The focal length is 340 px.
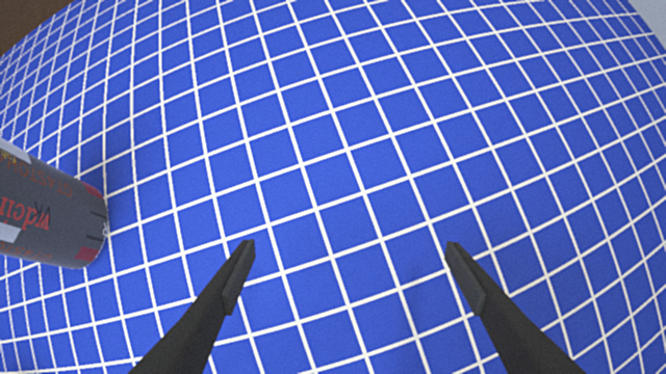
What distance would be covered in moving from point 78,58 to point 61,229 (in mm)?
223

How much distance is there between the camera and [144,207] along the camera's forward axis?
0.210 metres

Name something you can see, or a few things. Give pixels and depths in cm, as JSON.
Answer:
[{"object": "can", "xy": [48, 212], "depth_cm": 14.8}]

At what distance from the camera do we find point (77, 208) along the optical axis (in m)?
0.174

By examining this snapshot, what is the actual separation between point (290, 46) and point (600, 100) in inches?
10.07

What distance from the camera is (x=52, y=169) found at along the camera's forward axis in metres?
0.162

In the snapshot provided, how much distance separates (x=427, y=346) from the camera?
0.171 metres

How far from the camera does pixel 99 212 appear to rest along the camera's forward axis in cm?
19.7

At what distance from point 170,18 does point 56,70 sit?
15.4 cm

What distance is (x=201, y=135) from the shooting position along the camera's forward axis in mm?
223

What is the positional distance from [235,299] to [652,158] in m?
0.316

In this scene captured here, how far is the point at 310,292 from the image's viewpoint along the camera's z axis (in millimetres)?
186

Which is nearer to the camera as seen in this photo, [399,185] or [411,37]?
[399,185]

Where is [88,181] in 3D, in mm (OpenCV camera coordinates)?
(-195, -5, 222)

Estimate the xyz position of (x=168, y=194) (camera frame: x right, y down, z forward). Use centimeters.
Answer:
(-11.2, 0.5, 21.2)

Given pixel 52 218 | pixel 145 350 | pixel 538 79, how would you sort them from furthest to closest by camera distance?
pixel 538 79 > pixel 145 350 > pixel 52 218

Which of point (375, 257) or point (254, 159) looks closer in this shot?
point (375, 257)

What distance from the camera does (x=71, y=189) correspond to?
173mm
